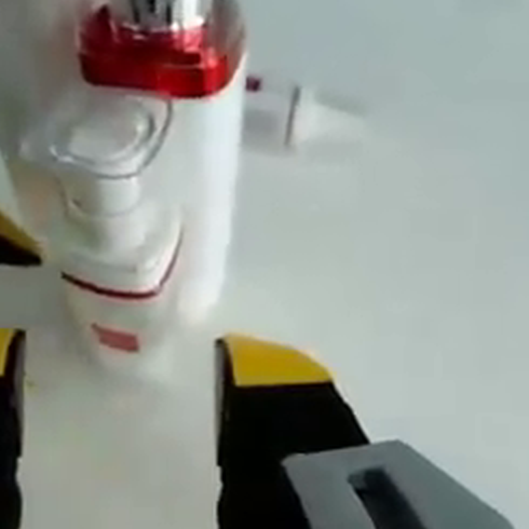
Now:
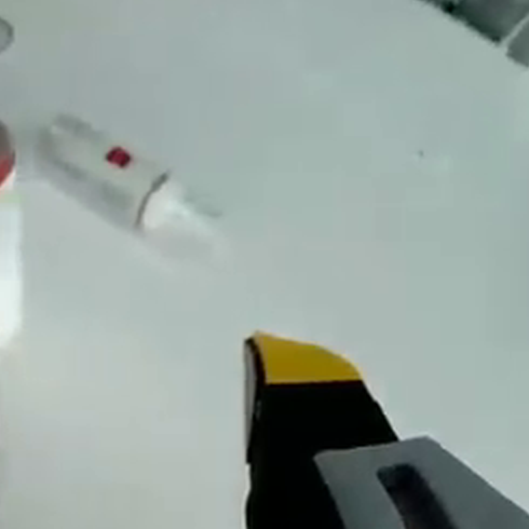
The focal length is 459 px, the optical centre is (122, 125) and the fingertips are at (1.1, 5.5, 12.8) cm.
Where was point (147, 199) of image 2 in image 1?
[292, 115]
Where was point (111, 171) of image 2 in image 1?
[253, 98]
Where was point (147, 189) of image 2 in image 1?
[289, 105]
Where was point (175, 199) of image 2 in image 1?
[314, 107]
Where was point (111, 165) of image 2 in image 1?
[250, 93]
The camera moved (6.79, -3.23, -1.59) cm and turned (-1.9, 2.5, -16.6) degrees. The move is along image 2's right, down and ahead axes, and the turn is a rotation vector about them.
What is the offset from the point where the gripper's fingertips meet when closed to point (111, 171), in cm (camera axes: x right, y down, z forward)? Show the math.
Match in image 1: (253, 98)
Lens distortion: small
Corrected for the turn = (253, 98) rotated by (1.9, -2.5, 16.6) degrees = (236, 119)
Shift in x = 236 - 111 = 125 px
Pixels from centre = 236 - 122 = 114 px
Depth = (focal length * move right - pixels from centre * move ahead) / shift = (459 * 6.79 - 114 * (-1.59)) / 125 = (3116.61 - (-181.26)) / 125 = 3297.87 / 125 = 26.4 cm
Right of the camera = (x - centre x) * depth / focal length = (111 - 122) * 26.4 / 459 = -0.6 cm
Down from the camera = (y - centre y) * depth / focal length = (171 - 125) * 26.4 / 459 = 2.6 cm
Offset = (right, down, depth) - fingertips = (-0.6, 2.6, 26.4) - (1.1, 5.5, 12.8) = (-1.7, -2.9, 13.6) cm
Between the fingers? no
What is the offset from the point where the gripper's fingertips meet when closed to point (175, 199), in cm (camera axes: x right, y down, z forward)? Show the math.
Match in image 1: (314, 107)
Lens distortion: too large to triangulate
Depth: about 26.5 cm
Right of the camera = (x - centre x) * depth / focal length = (175 - 122) * 26.5 / 459 = 3.1 cm
Down from the camera = (y - centre y) * depth / focal length = (199 - 125) * 26.5 / 459 = 4.3 cm
Offset = (right, down, depth) - fingertips = (3.1, 4.3, 26.5) - (1.1, 5.5, 12.8) = (2.0, -1.2, 13.7) cm
Between the fingers? no
